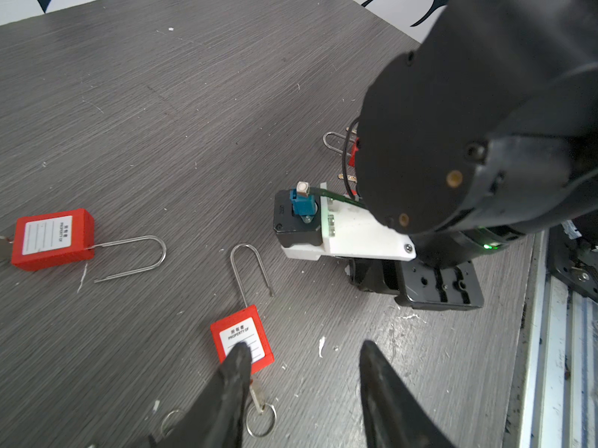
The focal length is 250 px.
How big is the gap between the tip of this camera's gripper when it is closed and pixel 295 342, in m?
0.14

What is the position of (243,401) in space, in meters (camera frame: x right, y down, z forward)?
(-0.019, 0.059, 0.091)

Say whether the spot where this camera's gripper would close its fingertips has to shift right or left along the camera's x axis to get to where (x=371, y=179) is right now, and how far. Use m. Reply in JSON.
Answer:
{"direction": "right", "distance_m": 0.028}

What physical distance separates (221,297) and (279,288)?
0.175 ft

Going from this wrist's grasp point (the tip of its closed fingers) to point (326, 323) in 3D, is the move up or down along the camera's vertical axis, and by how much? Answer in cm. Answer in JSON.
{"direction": "down", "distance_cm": 4.1}

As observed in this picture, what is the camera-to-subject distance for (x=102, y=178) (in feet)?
0.85

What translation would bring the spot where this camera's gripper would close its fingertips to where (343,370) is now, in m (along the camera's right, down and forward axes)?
(0.040, 0.075, 0.133)

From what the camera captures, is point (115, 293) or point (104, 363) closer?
point (104, 363)

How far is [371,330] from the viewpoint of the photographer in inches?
9.77

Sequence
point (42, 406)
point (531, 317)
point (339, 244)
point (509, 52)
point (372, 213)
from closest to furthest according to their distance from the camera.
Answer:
point (509, 52) < point (372, 213) < point (339, 244) < point (42, 406) < point (531, 317)

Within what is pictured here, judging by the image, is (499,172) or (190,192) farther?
(190,192)

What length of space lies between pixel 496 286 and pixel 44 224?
0.46m

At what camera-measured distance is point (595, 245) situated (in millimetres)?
337

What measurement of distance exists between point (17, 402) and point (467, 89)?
11.84 inches

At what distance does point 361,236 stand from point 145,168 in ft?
0.79

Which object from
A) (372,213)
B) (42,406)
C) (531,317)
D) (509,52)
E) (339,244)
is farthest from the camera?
(531,317)

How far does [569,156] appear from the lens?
0.07m

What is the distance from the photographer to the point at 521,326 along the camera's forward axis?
0.28 m

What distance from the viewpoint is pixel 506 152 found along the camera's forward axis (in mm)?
61

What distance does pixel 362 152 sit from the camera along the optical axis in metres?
0.10

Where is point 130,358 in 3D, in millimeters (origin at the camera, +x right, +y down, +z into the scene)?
(-132, 98, 202)

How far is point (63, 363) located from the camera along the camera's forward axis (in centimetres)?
19.3

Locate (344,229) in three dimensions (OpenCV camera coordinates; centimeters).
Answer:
(3.1, 0.3, 16.5)

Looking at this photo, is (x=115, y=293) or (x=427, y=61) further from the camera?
(x=115, y=293)

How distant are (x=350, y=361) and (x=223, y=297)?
128 mm

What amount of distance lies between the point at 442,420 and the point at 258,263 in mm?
212

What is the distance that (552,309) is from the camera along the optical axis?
0.982 ft
